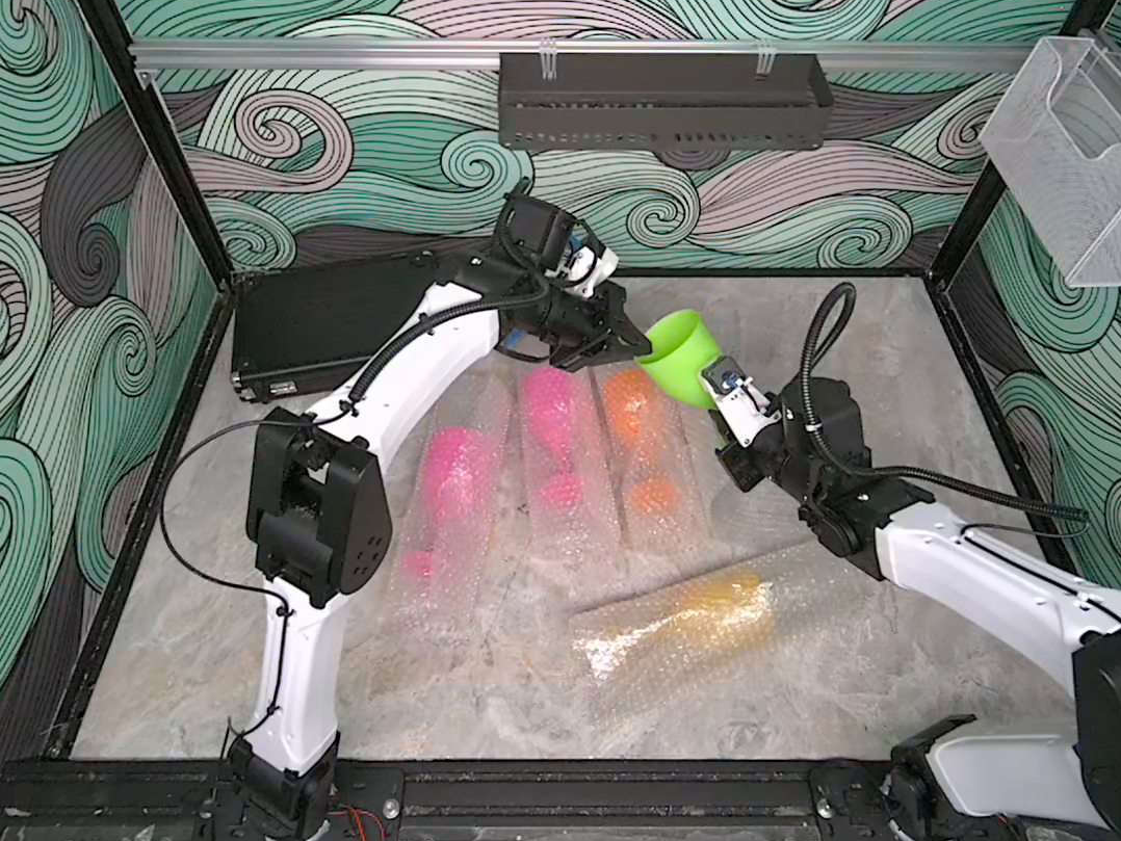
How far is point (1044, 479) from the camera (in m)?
1.033
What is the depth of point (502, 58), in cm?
94.3
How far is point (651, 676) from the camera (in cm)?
77.4
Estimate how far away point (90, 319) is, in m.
0.930
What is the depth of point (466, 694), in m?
0.823
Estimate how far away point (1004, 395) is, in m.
1.124
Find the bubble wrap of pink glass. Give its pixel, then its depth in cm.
(449, 566), 84.5 cm
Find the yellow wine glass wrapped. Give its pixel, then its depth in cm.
(736, 609), 79.4 cm
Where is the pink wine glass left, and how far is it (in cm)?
(460, 461), 91.5 cm
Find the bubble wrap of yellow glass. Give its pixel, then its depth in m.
(796, 624), 0.803 m
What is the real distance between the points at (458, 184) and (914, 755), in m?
0.905
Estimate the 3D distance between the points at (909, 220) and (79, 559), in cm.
126.2
